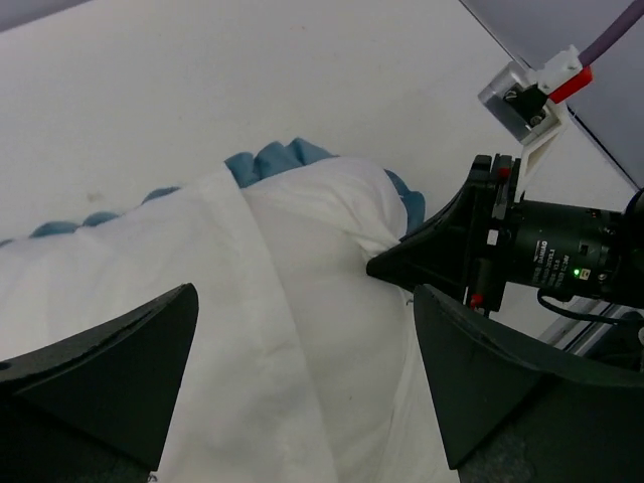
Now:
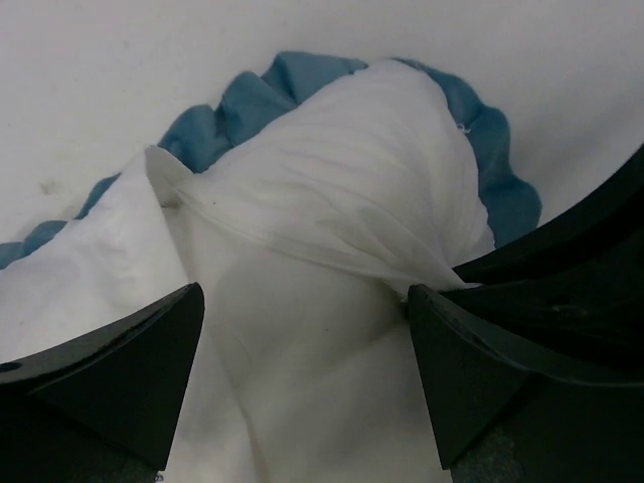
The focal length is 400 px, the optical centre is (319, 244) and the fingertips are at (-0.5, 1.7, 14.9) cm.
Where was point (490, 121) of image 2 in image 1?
[415, 197]
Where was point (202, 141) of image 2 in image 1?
[246, 172]
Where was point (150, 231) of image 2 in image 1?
[232, 197]
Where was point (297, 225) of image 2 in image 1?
[316, 204]
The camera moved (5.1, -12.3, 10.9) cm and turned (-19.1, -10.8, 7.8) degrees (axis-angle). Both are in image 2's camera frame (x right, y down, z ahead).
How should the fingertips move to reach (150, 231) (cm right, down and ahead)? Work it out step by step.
Match in image 1: (232, 197)
Lens distortion: small
With the camera's turn undone = (232, 197) rotated by (19.1, 10.8, -7.8) degrees = (289, 62)
Disparity in y = 62 − 231 = -169 px
Pixels from centre = 62 − 244 = -182 px
Depth = (focal length × move down − pixels from centre × move ahead) ÷ disparity = (400 × (-12.3) − (-182) × 10.9) ÷ (-169) = (-4920 − (-1983.8)) ÷ (-169) = -2936.2 ÷ (-169) = 17.4 cm
Right of the camera = (x − centre x) × depth ÷ focal length = (150 − 319) × 17.4 ÷ 400 = -7.4 cm
Down from the camera = (y − centre y) × depth ÷ focal length = (231 − 244) × 17.4 ÷ 400 = -0.6 cm
Offset = (right, down, depth) − fingertips = (-7.4, -0.6, 17.4) − (-0.5, 1.7, 14.9) = (-6.9, -2.3, 2.5) cm
Between the fingers? no
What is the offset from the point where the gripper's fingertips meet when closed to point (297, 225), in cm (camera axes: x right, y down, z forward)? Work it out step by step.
Match in image 1: (316, 204)
Lens distortion: small
With the camera's turn undone = (316, 204) rotated by (19.1, 10.8, -7.8) degrees = (380, 53)
Disparity in y = 53 − 225 = -172 px
Pixels from centre = 53 − 244 = -191 px
Depth = (focal length × move down − pixels from centre × move ahead) ÷ disparity = (400 × (-12.3) − (-191) × 10.9) ÷ (-172) = (-4920 − (-2081.9)) ÷ (-172) = -2838.1 ÷ (-172) = 16.5 cm
Right of the camera = (x − centre x) × depth ÷ focal length = (297 − 319) × 16.5 ÷ 400 = -0.9 cm
Down from the camera = (y − centre y) × depth ÷ focal length = (225 − 244) × 16.5 ÷ 400 = -0.8 cm
Offset = (right, down, depth) − fingertips = (-0.9, -0.8, 16.5) − (-0.5, 1.7, 14.9) = (-0.4, -2.5, 1.6) cm
Between the fingers? no
